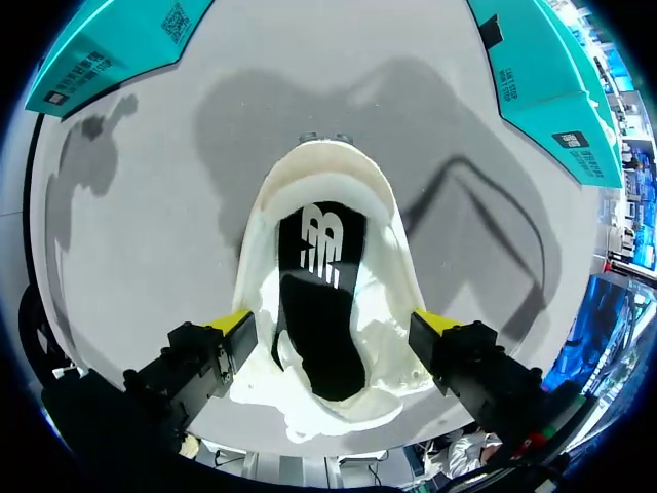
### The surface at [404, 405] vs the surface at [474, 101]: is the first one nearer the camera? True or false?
false

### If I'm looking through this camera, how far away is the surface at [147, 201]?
6.4in

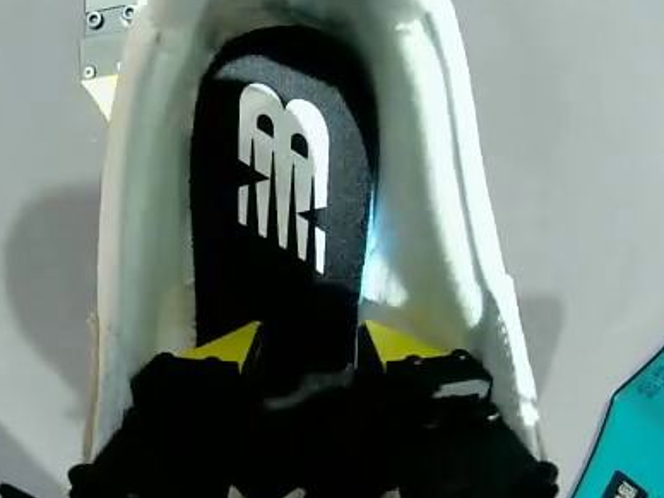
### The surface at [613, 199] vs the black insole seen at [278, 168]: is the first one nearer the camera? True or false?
false

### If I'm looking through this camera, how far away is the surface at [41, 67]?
4.4in

